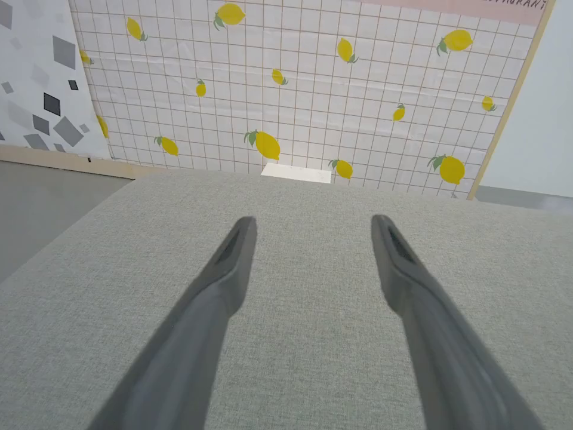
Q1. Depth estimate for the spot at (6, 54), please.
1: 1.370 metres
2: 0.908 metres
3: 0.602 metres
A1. 2

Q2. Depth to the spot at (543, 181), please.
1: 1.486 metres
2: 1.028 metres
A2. 2

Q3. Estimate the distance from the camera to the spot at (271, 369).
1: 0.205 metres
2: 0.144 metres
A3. 1

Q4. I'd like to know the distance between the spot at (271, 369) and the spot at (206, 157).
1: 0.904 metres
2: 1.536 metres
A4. 1

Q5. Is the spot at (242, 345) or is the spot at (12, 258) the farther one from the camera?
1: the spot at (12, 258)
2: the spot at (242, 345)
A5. 1

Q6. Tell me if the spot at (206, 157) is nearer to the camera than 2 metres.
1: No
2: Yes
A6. 2

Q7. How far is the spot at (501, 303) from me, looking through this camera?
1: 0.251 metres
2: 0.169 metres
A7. 1

